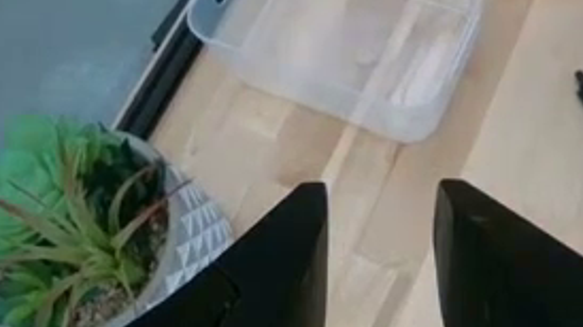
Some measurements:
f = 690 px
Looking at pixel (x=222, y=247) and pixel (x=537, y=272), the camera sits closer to pixel (x=537, y=272).
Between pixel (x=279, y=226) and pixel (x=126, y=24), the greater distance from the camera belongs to pixel (x=126, y=24).
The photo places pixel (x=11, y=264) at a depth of 0.369 m.
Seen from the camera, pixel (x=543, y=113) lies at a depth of 0.499 m.
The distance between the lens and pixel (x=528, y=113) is 0.501 m.
